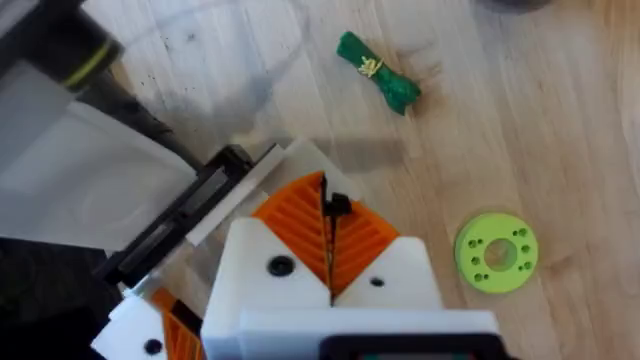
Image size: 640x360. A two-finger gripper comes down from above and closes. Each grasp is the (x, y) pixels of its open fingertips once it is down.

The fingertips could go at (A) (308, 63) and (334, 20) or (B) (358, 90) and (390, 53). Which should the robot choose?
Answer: B

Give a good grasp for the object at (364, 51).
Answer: [[364, 90], [388, 56]]

